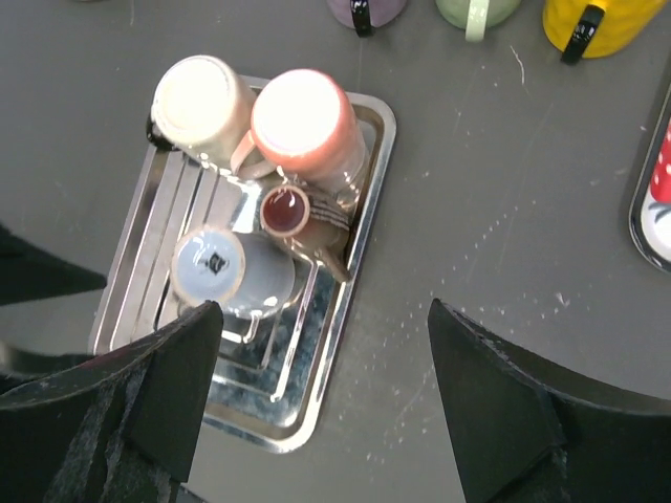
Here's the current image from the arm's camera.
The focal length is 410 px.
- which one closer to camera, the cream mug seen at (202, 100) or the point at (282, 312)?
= cream mug seen at (202, 100)
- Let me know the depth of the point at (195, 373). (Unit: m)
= 0.119
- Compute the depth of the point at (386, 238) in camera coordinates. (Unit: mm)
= 389
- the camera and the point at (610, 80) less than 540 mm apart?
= yes
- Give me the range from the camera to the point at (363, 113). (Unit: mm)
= 404
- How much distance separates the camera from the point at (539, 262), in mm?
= 358
